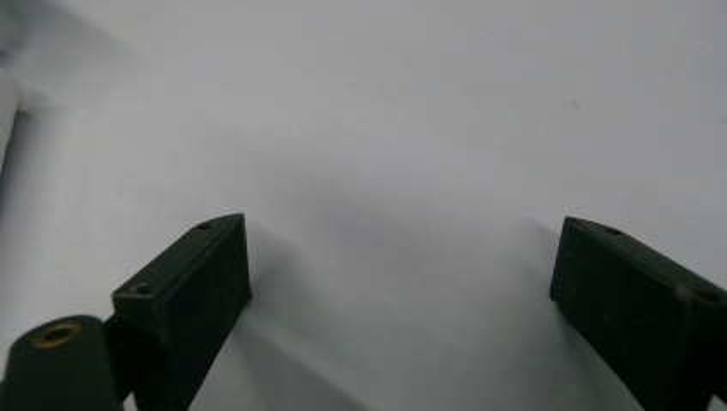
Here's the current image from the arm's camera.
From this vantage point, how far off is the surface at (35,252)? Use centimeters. About 10.6 centimeters.
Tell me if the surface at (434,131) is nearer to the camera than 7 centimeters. no
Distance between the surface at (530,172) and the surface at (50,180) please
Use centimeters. The distance is about 15.3 centimeters.
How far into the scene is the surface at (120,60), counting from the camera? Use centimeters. The surface at (120,60) sits about 14.3 centimeters away.
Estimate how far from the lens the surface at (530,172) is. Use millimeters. 119 millimeters or so.
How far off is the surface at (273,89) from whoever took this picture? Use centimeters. Approximately 13.6 centimeters.
